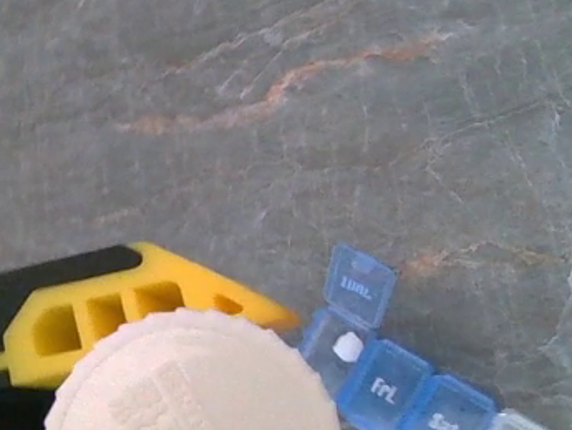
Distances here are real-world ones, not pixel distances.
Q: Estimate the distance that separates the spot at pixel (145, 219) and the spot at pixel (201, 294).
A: The straight-line distance between the spot at pixel (145, 219) and the spot at pixel (201, 294) is 8.9 inches.
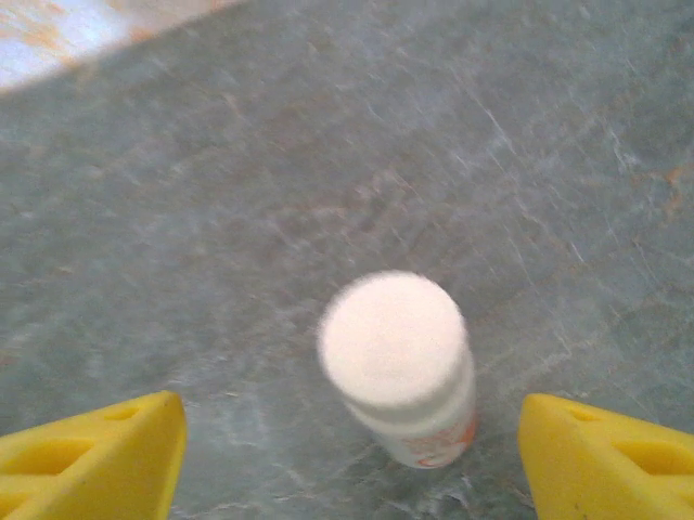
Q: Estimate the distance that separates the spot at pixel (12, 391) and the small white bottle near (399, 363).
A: The straight-line distance between the spot at pixel (12, 391) and the small white bottle near (399, 363) is 10.0 inches.
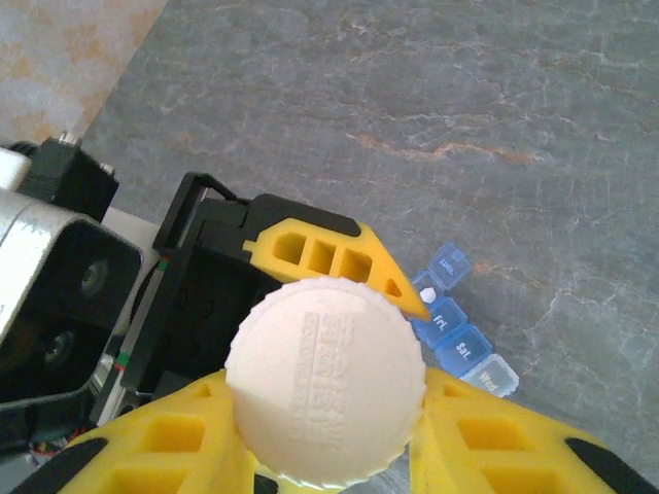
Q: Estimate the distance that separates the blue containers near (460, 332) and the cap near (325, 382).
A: The straight-line distance between the blue containers near (460, 332) and the cap near (325, 382) is 10.5 inches.
